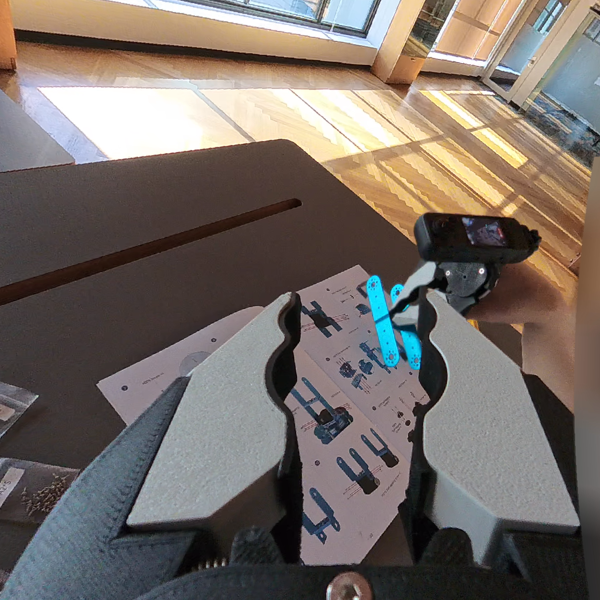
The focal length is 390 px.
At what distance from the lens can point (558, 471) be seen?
6.1 centimetres

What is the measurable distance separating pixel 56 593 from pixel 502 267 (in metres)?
0.396

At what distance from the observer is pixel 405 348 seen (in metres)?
0.504

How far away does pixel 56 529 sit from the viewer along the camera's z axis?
0.067 m

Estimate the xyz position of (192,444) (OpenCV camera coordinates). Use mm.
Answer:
(-20, 29, 79)

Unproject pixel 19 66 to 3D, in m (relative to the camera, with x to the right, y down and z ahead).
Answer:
(-1.653, -1.415, 2.809)

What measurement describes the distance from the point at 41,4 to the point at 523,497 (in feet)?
12.468

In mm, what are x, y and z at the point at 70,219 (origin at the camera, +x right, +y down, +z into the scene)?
(-259, -91, 513)

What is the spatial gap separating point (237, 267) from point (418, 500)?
49.7 cm

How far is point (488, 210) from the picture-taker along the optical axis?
4.207 metres

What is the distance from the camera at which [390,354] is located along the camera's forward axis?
0.461 m

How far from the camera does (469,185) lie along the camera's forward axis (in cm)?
449.6

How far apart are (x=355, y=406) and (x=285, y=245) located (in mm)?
283

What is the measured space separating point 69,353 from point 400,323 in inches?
13.56

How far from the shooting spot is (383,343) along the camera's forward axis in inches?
18.54

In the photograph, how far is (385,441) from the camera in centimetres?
43.1

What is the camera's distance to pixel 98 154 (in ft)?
8.193
